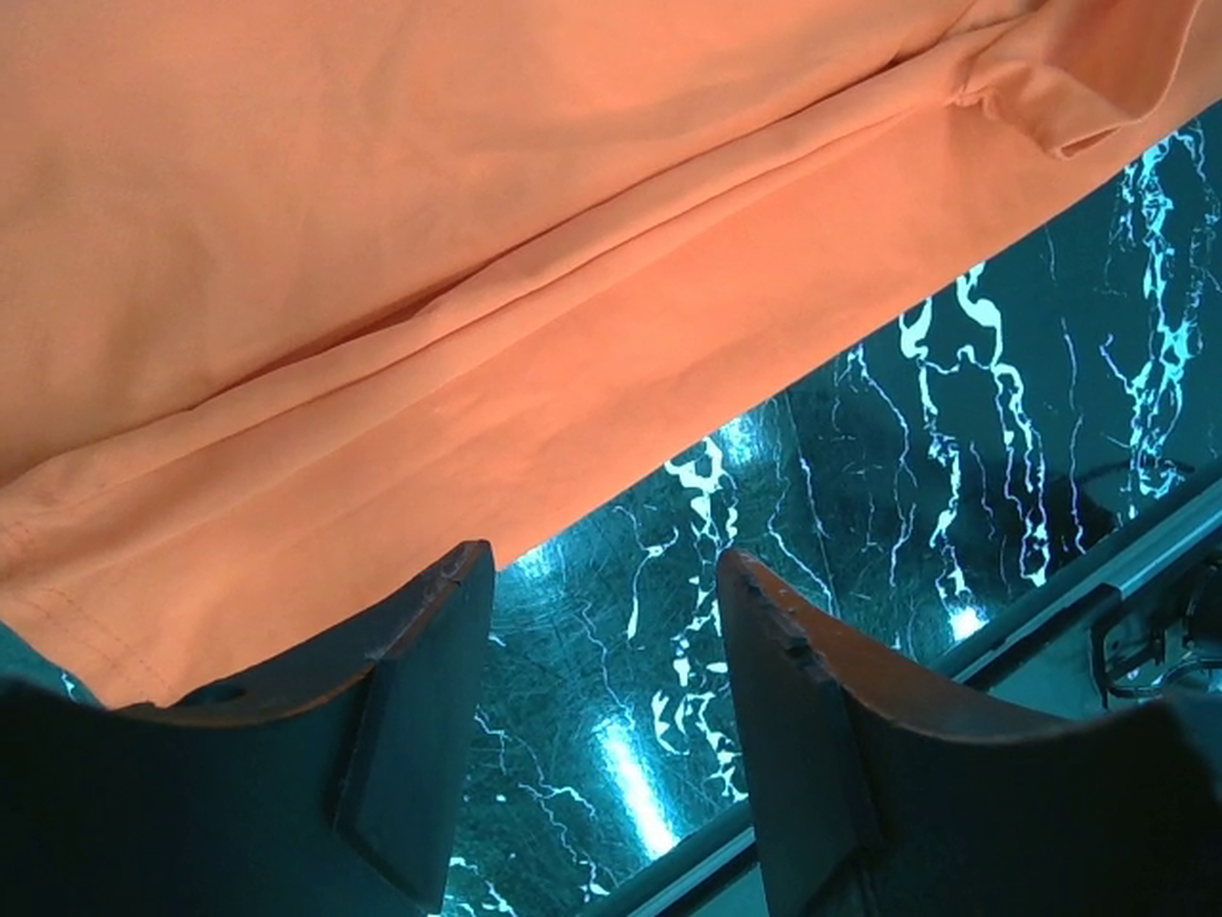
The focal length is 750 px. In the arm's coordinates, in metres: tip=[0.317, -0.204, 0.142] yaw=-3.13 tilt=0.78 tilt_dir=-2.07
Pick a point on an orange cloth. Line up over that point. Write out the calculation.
Orange cloth: at (375, 281)
Going straight down, the gripper lands at: (450, 452)
Offset right in the picture ~ -0.023 m
Offset up in the picture ~ 0.057 m
Picture right, in the arm's axes = (cos(yaw), sin(yaw)) = (cos(-3.13), sin(-3.13)) = (-1.000, -0.012)
Picture up, in the arm's axes = (-sin(yaw), cos(yaw)) = (0.012, -1.000)
Move = offset right * picture right + offset up * picture up = -0.023 * (-1.000, -0.012) + 0.057 * (0.012, -1.000) = (0.024, -0.057) m
New position = tip + move = (0.317, -0.204) + (0.024, -0.057) = (0.341, -0.261) m
Distance to move = sqrt(0.024**2 + (-0.057)**2) = 0.062 m
Lined up already (within 0.02 m)? 0.062 >= 0.02, so no
